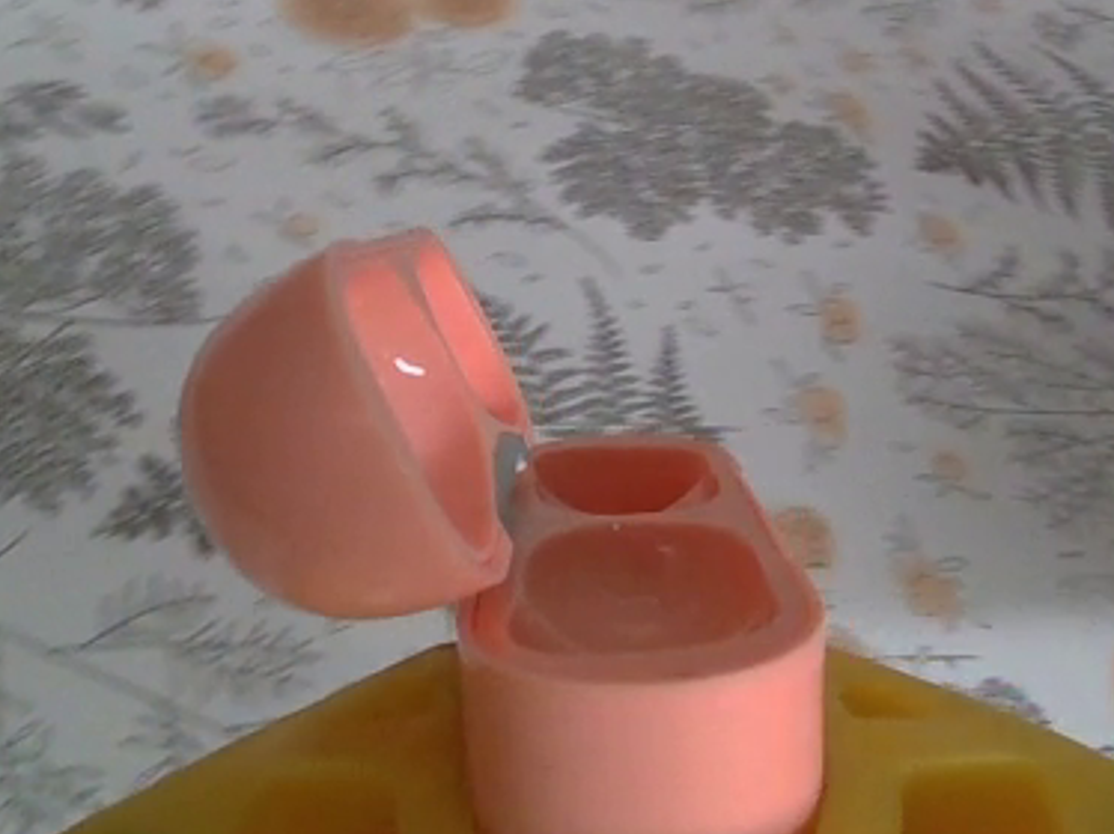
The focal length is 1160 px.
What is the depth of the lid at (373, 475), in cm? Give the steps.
True span ≈ 2.1 cm
Edge pixels: (273, 284), (441, 603)
Span in pixels = √((441 − 273)² + (603 − 284)²) = 361 px
Distance = focal length × true span ÷ span in pixels = 1160 × 2.1 ÷ 361 = 6.7 cm
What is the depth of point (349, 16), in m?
0.38
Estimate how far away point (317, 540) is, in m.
0.06
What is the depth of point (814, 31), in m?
0.45
